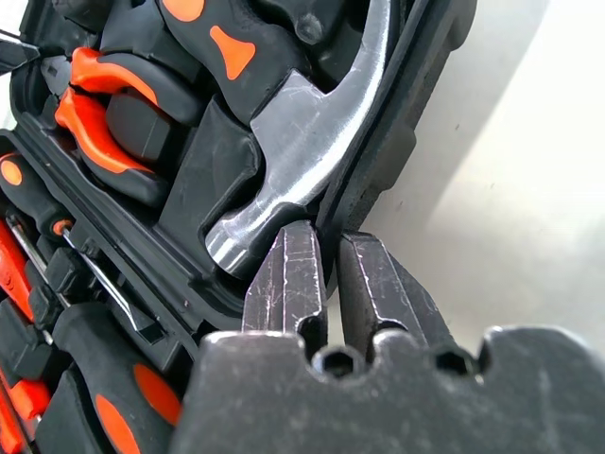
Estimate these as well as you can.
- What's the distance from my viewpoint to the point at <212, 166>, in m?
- 0.138 m
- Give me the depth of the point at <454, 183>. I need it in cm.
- 11.8 cm
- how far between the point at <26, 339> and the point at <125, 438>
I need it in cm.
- 9.8 cm
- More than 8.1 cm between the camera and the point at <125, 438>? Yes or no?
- Yes
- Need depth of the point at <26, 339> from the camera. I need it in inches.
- 7.2 in
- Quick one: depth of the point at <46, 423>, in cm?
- 16.0 cm
